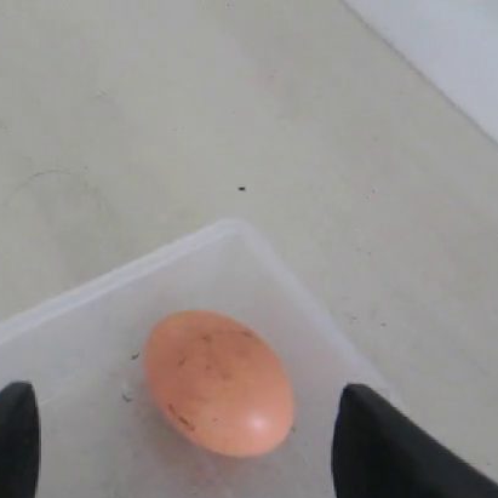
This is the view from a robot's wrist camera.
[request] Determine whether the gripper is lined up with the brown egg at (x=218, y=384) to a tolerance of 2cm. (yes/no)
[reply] no
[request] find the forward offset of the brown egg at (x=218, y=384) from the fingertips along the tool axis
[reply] Close to 2.7in.
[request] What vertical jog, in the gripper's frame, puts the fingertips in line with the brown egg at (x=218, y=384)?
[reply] Shift 1.3in down.
